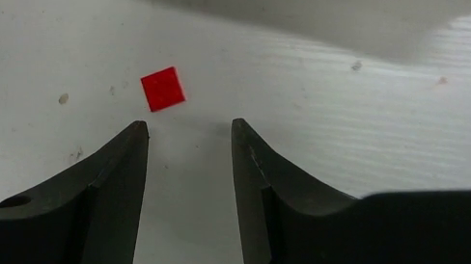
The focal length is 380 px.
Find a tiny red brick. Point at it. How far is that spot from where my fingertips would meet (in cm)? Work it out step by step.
Where the fingertips would meet: at (189, 128), depth: about 14.9 cm
Tiny red brick: at (160, 86), depth: about 16.8 cm
Forward = object depth - fingertip depth = 16.8 - 14.9 = 1.9 cm
Right of the fingertips: about -1.3 cm
Down from the fingertips: about -1.6 cm
Straight-line distance = sqrt(forward^2 + right^2 + down^2) = sqrt(1.9^2 + (-1.3)^2 + (-1.6)^2) = 2.8 cm
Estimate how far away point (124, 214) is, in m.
0.103
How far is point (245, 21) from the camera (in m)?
0.163
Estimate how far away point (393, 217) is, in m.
0.033
